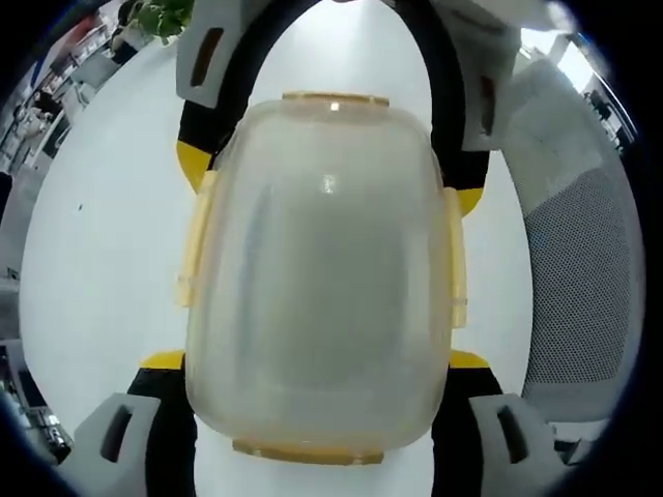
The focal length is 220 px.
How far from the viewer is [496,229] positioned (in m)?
0.160

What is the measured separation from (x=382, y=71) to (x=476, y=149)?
10.05 inches

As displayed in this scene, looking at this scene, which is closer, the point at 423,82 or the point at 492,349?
the point at 492,349

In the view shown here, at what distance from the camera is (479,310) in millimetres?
142

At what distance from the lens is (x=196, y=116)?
0.231 ft

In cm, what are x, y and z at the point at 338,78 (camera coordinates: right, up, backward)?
(1.7, 21.7, -21.2)

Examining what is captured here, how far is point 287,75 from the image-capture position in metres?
0.215

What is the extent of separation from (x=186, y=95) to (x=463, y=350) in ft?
0.762

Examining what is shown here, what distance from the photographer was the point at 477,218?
6.39 inches

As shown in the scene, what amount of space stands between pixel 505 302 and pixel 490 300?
0.021 m

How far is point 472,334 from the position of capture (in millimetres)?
136

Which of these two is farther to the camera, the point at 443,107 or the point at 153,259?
the point at 153,259

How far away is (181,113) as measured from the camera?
0.204 metres

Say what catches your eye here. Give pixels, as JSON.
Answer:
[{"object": "white table", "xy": [114, 259]}, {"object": "clear plastic food container", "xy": [321, 269]}, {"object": "grey mesh chair", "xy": [580, 280]}]

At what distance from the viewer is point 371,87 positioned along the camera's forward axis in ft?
0.681

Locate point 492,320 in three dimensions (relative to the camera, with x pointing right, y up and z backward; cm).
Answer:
(14.2, -5.9, -13.9)

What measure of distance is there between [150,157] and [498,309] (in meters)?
0.400

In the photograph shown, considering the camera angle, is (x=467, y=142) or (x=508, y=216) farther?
(x=508, y=216)
